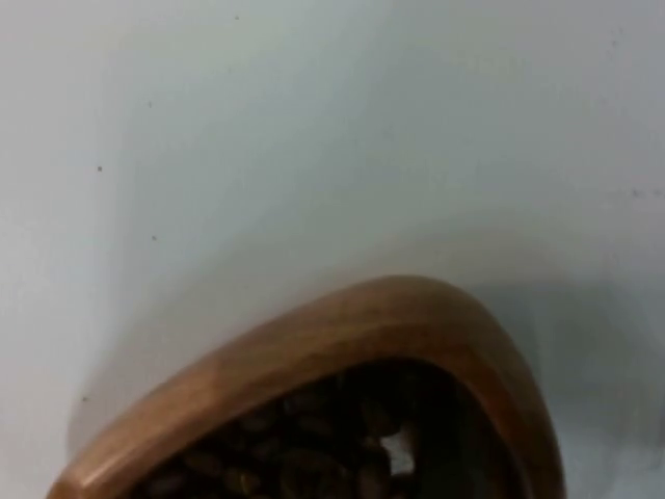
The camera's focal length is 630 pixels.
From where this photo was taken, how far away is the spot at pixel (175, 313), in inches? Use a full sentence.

The photo places the spot at pixel (175, 313) at a depth of 5.0 in.

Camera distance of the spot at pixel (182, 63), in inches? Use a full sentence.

From the lens, the spot at pixel (182, 63) is about 4.6 in away.

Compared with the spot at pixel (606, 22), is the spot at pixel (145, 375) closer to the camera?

No.

